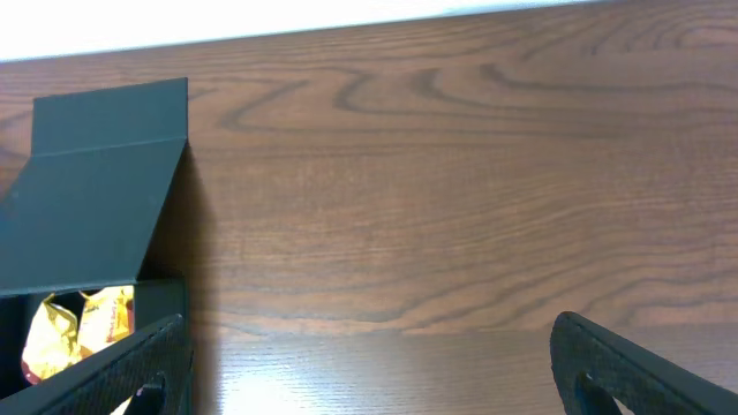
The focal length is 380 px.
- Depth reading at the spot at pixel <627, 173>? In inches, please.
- 15.2 inches
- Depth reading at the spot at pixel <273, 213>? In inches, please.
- 16.3 inches
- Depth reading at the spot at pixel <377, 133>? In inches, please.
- 16.5 inches
